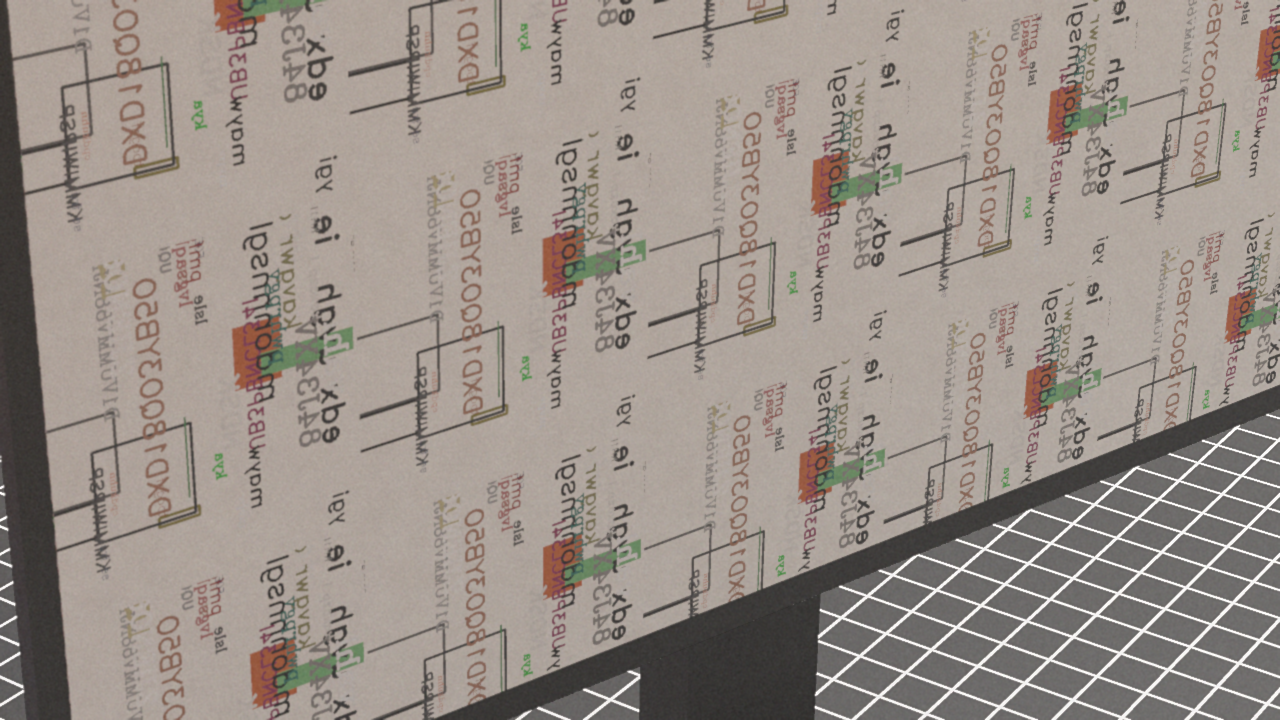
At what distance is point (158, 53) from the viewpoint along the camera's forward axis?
2.236 feet

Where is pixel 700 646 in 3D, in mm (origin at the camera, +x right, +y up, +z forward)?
(19, -91, 896)

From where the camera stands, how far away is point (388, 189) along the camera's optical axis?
0.74 m

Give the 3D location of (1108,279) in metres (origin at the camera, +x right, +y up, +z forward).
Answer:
(0.156, 0.027, 0.939)

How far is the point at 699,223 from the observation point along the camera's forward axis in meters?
0.81

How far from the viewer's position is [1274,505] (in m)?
1.25

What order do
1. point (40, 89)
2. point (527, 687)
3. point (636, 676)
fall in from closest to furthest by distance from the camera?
point (40, 89)
point (527, 687)
point (636, 676)

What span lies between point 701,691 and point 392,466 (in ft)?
0.57

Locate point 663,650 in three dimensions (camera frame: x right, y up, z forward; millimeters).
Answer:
(7, -90, 872)

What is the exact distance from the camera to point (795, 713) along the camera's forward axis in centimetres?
93.7

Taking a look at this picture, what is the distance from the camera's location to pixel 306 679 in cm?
78.4

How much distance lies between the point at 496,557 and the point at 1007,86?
0.718 feet

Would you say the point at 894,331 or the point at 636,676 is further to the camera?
the point at 636,676

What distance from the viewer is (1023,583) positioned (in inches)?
46.61

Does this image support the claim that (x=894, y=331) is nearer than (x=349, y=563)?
No

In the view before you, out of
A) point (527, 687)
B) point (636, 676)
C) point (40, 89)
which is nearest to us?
point (40, 89)

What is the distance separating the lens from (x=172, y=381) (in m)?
0.72

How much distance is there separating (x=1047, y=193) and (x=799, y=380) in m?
0.11

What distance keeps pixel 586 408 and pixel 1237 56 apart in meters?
0.27

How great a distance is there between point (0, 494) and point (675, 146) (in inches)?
21.39

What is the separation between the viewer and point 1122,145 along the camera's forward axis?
919 mm

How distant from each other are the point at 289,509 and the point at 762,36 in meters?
0.19
